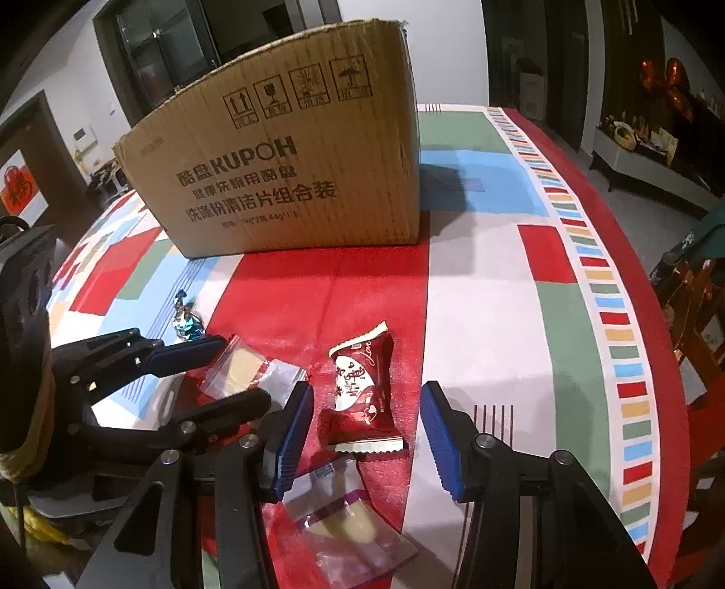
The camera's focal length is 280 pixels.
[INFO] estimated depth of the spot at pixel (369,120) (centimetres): 11.6
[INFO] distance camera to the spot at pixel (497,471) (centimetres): 6.2
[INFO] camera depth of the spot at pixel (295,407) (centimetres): 9.8
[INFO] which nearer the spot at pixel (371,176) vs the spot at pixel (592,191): spot at pixel (371,176)
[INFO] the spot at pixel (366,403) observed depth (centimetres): 11.7
